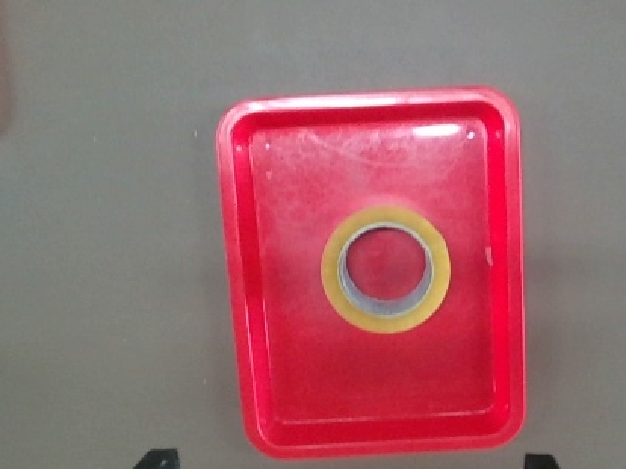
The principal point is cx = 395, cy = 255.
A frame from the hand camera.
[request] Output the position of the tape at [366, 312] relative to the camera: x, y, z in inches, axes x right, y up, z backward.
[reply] (-1.0, -2.0, -20.1)
